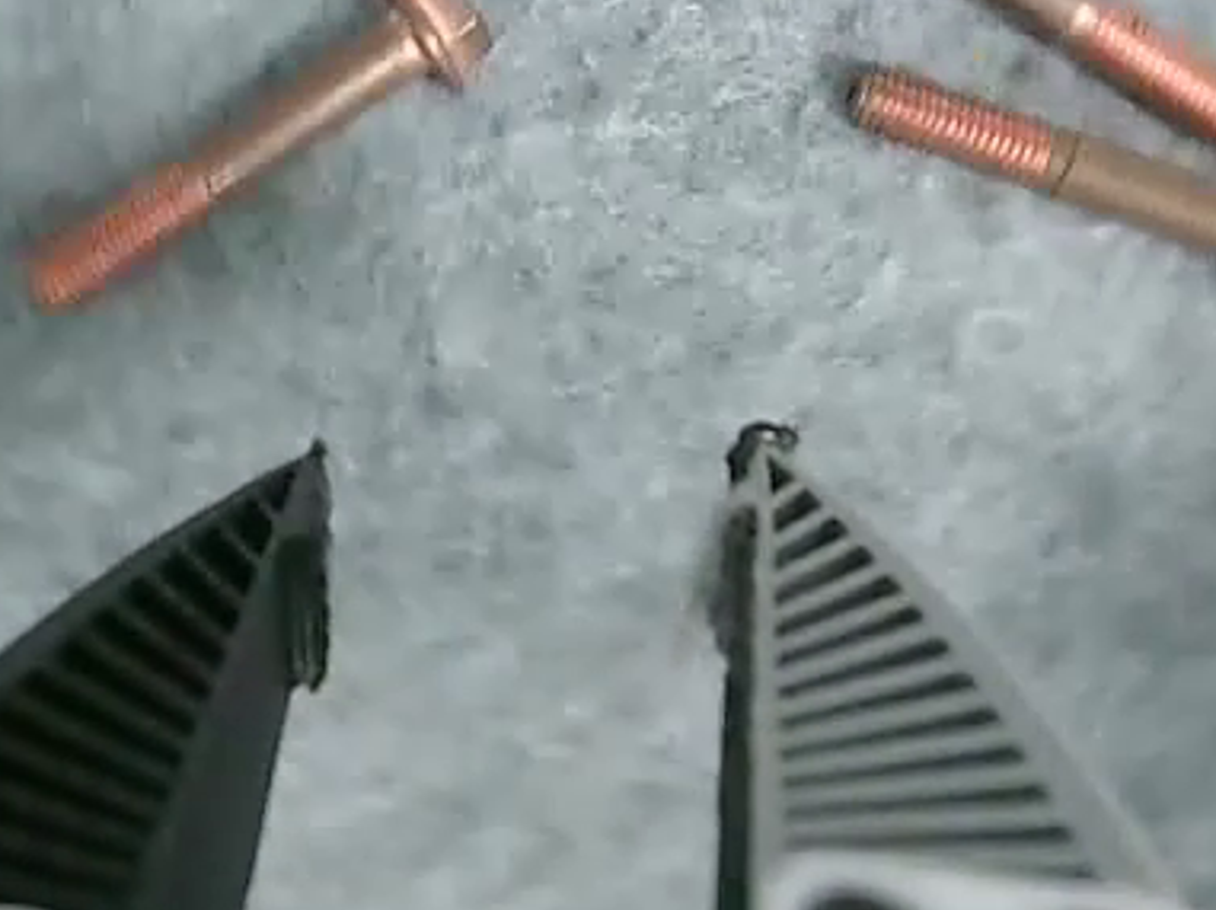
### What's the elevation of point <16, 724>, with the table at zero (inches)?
approximately 4.3 inches

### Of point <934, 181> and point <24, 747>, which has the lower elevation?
point <934, 181>

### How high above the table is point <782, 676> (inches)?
approximately 4.3 inches

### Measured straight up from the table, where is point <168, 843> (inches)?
approximately 4.6 inches

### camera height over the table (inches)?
approximately 8.1 inches

